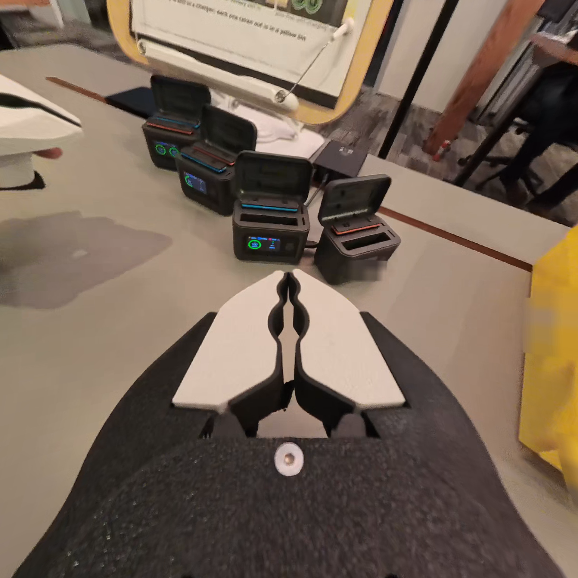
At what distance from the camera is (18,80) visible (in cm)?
42.4

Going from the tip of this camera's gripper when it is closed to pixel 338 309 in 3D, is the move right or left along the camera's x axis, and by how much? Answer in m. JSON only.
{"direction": "right", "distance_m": 0.020}

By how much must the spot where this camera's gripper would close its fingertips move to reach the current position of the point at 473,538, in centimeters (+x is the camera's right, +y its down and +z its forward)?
(3.0, 5.0, -10.4)

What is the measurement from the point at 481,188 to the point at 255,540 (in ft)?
8.594

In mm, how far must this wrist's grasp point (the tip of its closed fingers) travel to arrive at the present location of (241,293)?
44

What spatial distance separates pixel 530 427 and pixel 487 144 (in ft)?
6.041

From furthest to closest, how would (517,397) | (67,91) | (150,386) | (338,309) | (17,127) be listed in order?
(67,91), (517,397), (17,127), (338,309), (150,386)

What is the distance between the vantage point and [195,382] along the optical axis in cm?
6.9

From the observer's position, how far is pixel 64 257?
0.234 m

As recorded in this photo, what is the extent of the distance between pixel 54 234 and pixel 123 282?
100mm

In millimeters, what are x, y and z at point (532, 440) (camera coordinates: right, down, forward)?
(186, 115, 184)

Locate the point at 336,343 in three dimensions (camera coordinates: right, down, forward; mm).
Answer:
(16, 18, 81)

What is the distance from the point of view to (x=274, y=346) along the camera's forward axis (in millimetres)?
80

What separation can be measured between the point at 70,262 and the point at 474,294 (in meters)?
0.434

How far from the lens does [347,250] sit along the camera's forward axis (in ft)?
0.819

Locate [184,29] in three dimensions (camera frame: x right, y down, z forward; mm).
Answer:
(-125, -309, 289)

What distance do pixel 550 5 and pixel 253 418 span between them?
4.254 metres

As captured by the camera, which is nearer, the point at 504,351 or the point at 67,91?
the point at 504,351

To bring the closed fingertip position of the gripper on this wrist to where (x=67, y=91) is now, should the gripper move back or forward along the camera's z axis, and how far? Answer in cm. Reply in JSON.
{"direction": "forward", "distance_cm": 28.6}

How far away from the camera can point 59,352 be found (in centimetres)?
18.4

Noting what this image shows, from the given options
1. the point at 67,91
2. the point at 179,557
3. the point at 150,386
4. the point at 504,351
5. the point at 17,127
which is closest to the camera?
the point at 179,557

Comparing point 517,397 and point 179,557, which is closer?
point 179,557

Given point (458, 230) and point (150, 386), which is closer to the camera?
point (150, 386)

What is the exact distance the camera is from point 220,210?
29.7 cm

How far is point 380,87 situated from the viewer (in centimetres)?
309.4

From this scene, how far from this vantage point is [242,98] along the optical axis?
30.2cm

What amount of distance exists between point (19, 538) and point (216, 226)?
26.9cm
